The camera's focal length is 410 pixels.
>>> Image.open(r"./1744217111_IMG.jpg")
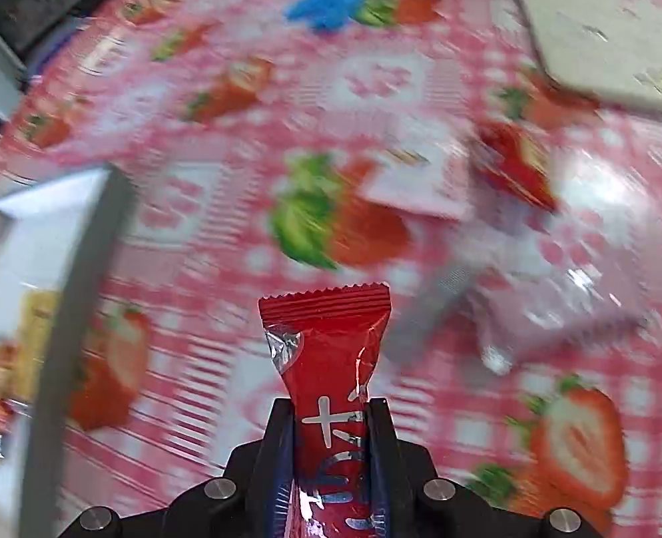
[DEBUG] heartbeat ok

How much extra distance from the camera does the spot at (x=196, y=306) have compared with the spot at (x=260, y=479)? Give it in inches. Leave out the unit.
5.9

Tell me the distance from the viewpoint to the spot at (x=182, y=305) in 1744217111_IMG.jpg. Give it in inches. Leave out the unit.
9.0

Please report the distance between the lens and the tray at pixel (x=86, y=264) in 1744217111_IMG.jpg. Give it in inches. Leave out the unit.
9.3

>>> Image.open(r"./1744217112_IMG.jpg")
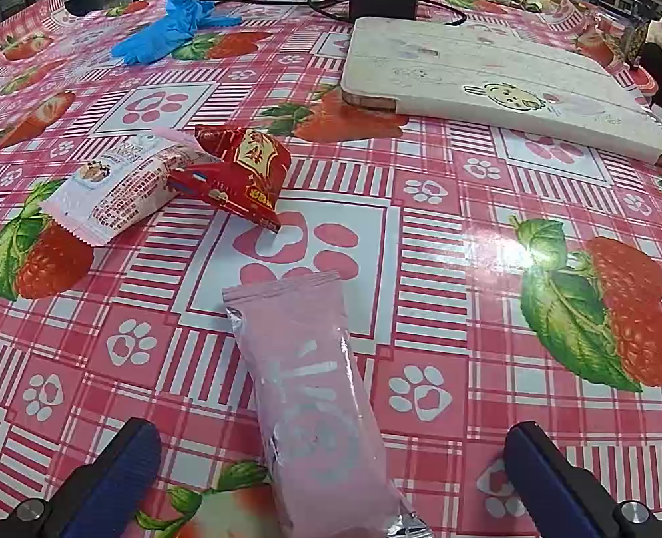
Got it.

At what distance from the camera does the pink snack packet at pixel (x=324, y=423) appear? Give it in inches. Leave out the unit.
3.8

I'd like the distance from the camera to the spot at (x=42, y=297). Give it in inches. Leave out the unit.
5.5

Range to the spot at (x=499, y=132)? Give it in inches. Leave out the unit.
8.5

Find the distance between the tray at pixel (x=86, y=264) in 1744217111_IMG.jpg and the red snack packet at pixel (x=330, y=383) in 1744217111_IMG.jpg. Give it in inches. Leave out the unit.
8.3

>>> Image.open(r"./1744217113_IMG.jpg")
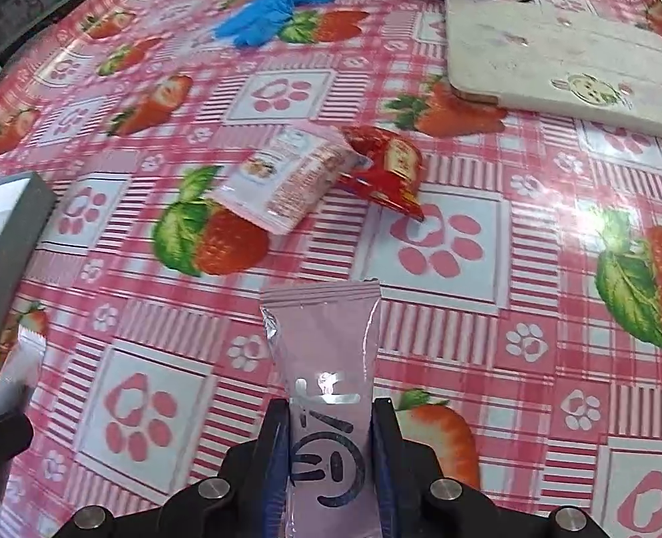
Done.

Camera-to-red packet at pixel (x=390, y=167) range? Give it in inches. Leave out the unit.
7.7

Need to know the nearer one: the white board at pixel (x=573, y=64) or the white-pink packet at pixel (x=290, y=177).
white-pink packet

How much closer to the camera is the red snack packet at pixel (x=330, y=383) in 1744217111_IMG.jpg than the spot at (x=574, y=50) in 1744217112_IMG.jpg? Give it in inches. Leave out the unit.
9.9

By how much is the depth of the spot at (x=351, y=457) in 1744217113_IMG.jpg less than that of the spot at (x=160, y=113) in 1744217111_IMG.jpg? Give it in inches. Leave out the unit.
9.2

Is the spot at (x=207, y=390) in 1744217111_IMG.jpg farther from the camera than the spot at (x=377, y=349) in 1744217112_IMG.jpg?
yes

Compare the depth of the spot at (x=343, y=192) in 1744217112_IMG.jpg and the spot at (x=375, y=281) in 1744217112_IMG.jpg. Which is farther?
spot at (x=343, y=192) in 1744217112_IMG.jpg

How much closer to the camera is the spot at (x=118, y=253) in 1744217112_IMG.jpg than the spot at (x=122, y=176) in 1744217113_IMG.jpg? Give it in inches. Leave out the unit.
4.9

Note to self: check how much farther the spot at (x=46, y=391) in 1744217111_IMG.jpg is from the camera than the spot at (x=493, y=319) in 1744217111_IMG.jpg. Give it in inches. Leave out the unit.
1.0

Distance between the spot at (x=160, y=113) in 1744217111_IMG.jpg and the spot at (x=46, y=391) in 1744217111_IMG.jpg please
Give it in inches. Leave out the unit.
10.2

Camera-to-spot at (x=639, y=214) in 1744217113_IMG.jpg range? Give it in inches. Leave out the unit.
7.4

